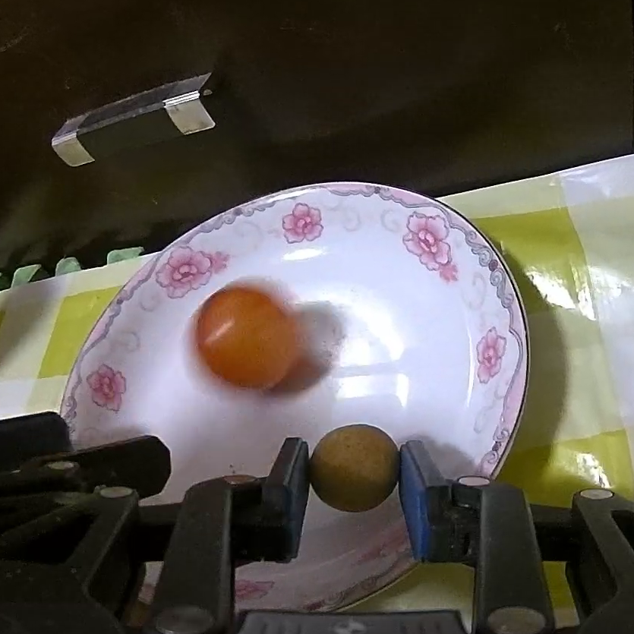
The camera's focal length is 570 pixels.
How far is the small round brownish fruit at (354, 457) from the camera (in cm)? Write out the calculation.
Physical span ≈ 2.3 cm
Opposite edges: (354, 424), (354, 512)
Span in pixels = 512 - 424 = 88 px
Depth = focal length × physical span / span in pixels = 570 × 2.3 / 88 = 14.9 cm
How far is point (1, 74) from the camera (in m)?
0.235
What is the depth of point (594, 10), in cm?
18.5
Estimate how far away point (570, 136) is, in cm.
23.3
